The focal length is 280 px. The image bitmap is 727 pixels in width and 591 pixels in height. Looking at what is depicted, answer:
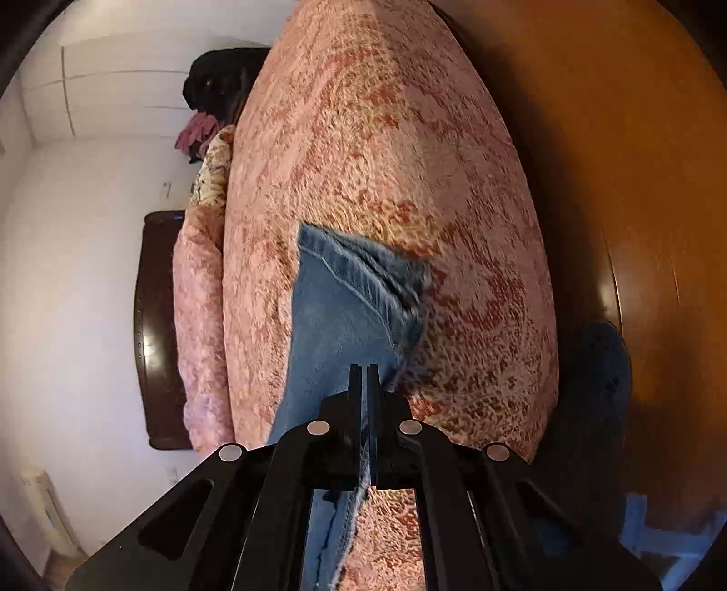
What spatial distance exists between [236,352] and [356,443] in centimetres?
70.6

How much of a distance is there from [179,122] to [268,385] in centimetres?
264.0

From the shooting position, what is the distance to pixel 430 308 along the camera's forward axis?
13.3cm

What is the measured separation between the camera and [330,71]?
23.9cm

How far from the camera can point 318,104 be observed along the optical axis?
270mm

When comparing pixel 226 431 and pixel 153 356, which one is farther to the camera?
pixel 153 356

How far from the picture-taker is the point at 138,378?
4.913 ft

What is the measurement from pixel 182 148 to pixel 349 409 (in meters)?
2.696

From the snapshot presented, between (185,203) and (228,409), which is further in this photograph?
(185,203)

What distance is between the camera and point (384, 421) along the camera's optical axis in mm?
89

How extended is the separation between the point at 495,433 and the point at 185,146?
8.854 ft

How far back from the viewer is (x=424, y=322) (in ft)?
0.432

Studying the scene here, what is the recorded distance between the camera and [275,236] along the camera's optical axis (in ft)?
1.276

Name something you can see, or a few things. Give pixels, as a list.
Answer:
- dark blue slipper [600, 364]
- pants [346, 309]
- bedspread [386, 137]

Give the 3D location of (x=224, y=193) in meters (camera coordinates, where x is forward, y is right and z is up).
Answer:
(1.016, -0.591, 0.468)

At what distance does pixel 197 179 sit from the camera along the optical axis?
3.351 ft

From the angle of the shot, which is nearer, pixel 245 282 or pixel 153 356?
pixel 245 282

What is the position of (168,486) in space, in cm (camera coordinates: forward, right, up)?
(142.9, -151.8, -141.8)
